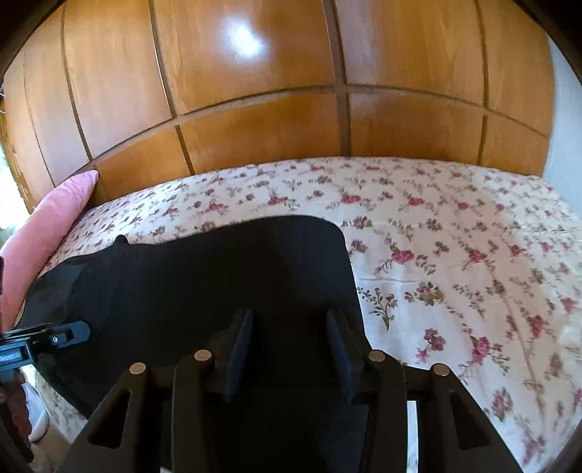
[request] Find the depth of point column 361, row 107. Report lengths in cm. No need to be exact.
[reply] It's about 39cm away.
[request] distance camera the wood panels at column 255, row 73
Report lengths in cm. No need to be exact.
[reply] I'd estimate 36cm.
